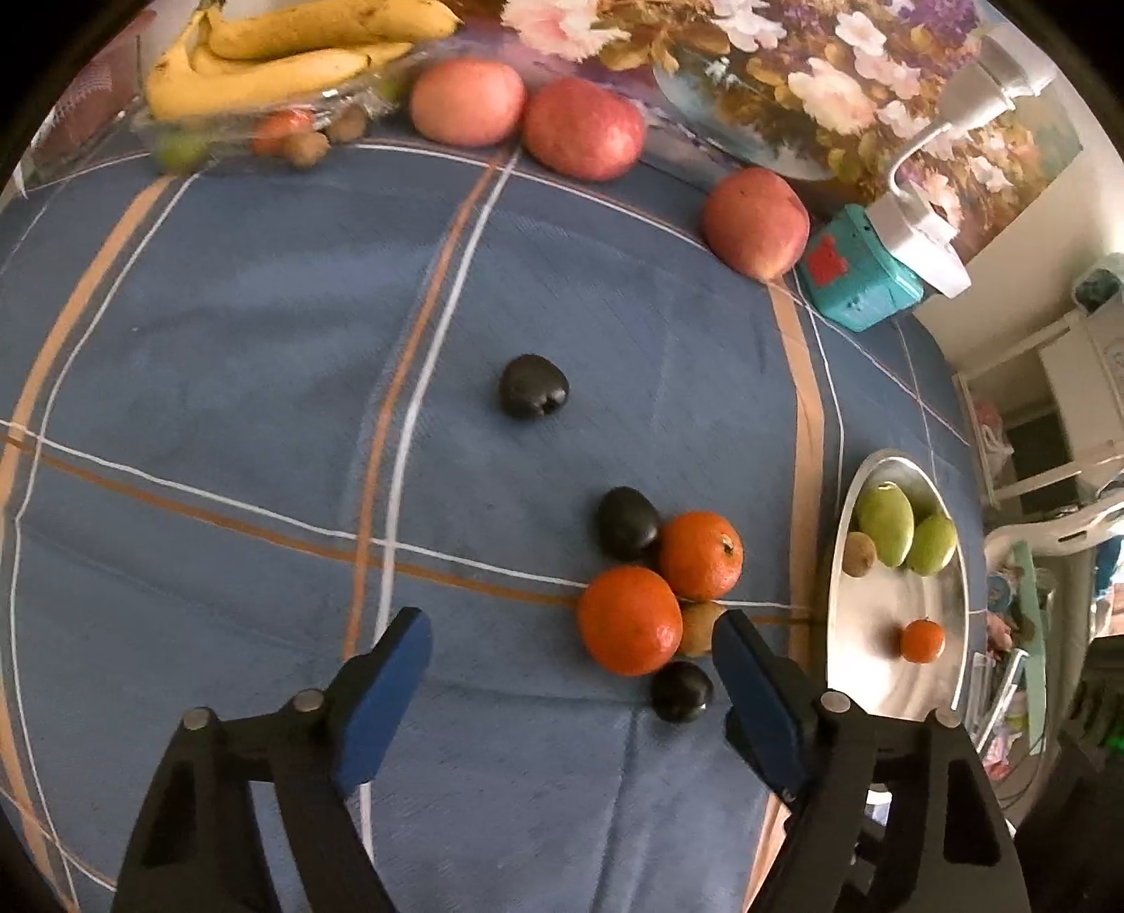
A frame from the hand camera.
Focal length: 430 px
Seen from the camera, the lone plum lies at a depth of 15.3 centimetres.
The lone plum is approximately 2.6 centimetres in width.
